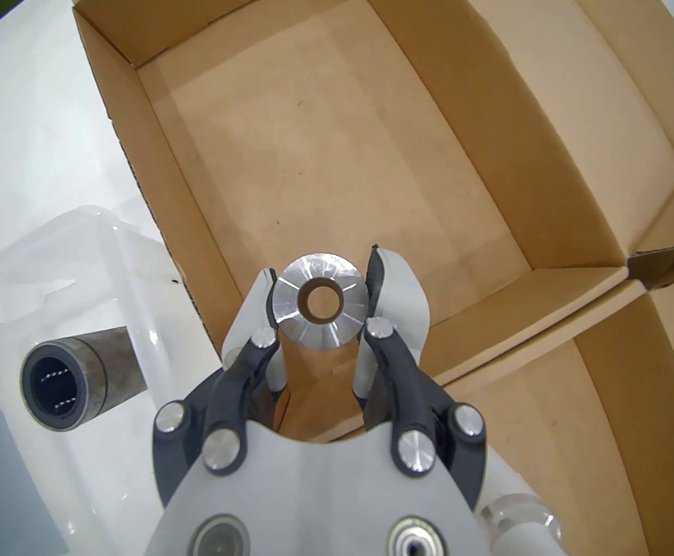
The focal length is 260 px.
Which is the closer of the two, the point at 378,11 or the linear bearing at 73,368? linear bearing at 73,368
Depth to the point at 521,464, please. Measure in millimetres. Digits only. 186
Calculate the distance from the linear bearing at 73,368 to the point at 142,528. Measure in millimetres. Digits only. 177
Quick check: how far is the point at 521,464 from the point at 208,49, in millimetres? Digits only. 409
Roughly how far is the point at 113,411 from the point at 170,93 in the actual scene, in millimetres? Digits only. 264
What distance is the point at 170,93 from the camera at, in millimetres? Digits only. 197
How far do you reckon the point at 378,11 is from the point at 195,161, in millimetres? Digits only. 188
